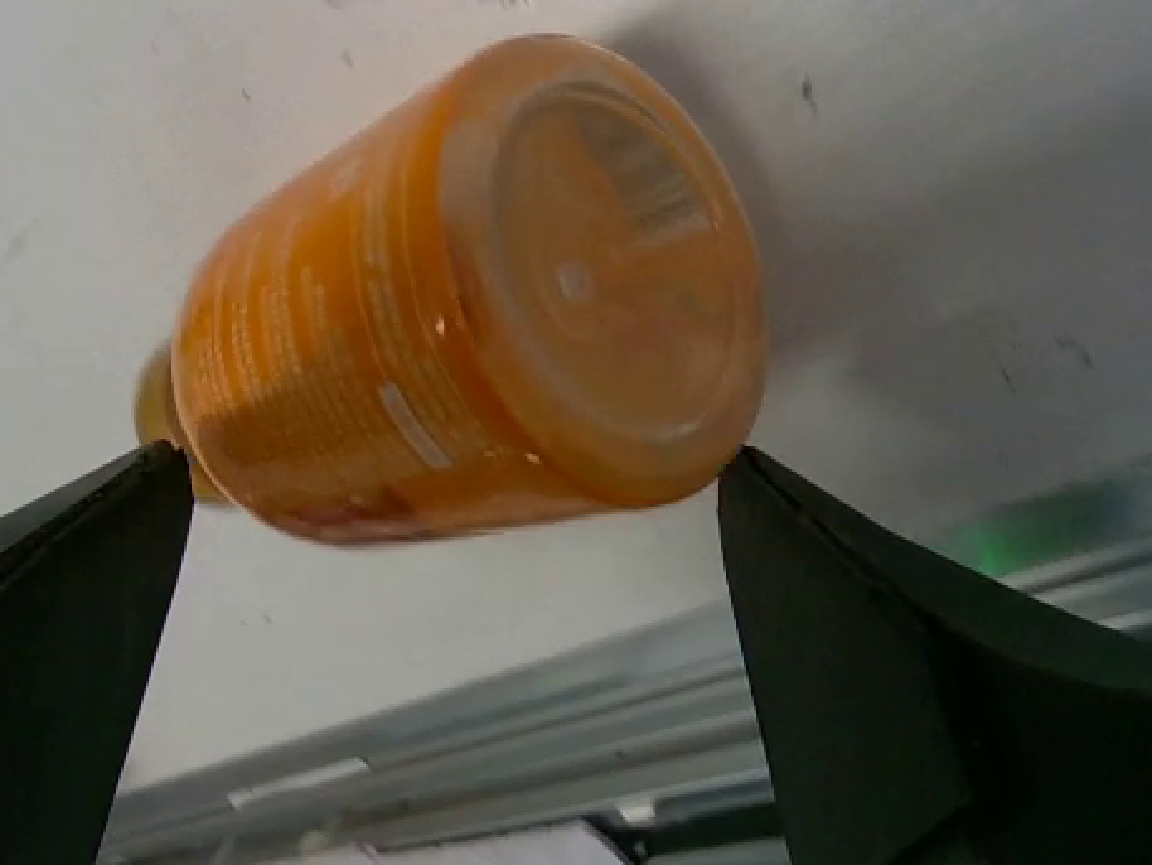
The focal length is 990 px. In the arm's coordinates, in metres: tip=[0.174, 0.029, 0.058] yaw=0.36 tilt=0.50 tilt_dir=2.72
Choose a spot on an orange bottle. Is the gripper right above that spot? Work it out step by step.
Orange bottle: pixel (490, 319)
Going straight down, the gripper lands at: (453, 467)
Error right in the image ≈ 0.014 m
Error up in the image ≈ 0.038 m
Image right, in the arm's axes = (cos(yaw), sin(yaw)) = (cos(0.36), sin(0.36)) = (0.936, 0.352)
Image up, in the arm's axes = (-sin(yaw), cos(yaw)) = (-0.352, 0.936)
Move = error right × image right + error up × image up = 0.014 × (0.936, 0.352) + 0.038 × (-0.352, 0.936) = (0.000, 0.040) m
Goal = tip + move = (0.174, 0.029) + (0.000, 0.040) = (0.174, 0.069) m
Length of the move = √(0.000² + 0.040²) = 0.040 m
Lined up (within 0.02 m)? 0.040 ≥ 0.02, so no
